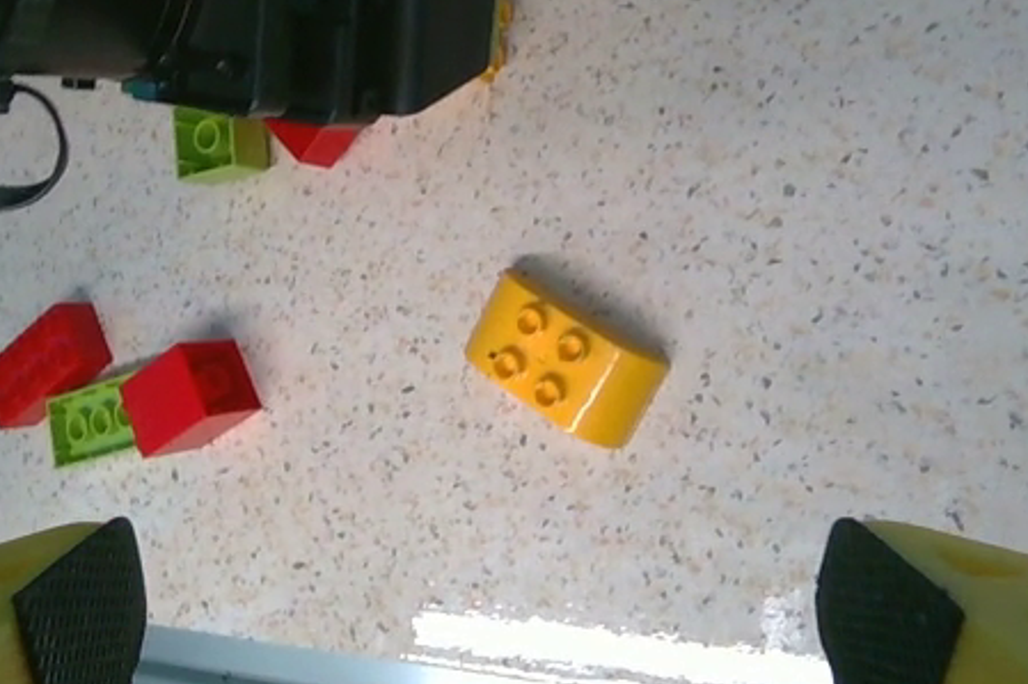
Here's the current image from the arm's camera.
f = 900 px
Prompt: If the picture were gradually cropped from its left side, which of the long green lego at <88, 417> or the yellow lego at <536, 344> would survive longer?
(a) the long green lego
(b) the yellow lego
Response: (b)

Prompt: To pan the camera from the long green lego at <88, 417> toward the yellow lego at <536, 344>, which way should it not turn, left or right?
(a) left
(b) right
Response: (a)

